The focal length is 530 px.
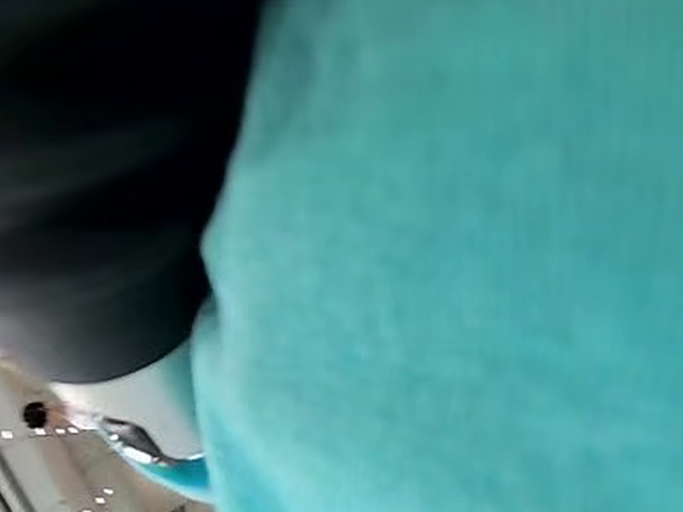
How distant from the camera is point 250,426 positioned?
81 millimetres

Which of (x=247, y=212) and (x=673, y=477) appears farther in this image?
(x=247, y=212)

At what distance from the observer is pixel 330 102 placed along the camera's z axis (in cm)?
6.9

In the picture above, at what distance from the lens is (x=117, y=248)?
0.084 meters

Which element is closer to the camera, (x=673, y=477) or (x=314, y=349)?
(x=673, y=477)

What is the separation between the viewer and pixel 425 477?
6.6 centimetres

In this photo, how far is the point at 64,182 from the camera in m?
0.074

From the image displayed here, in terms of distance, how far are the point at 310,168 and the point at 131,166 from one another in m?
0.025

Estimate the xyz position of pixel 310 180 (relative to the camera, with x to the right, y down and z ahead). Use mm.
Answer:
(-4, -10, 72)

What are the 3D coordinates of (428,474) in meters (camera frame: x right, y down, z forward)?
(0.011, 0.028, 0.066)

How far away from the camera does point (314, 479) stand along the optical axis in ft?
0.246

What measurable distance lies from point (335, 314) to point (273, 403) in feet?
0.059

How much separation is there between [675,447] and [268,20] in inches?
2.73

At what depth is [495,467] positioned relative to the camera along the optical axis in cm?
6.3

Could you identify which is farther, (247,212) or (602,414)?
(247,212)

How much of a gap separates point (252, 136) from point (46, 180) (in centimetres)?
2.8

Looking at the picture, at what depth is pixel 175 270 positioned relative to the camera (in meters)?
0.091

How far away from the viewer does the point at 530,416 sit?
61 millimetres

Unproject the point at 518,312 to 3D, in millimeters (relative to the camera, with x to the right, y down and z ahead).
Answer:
(20, 7, 61)

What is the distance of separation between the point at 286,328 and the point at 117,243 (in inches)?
1.19

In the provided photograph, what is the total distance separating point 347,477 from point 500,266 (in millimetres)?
36
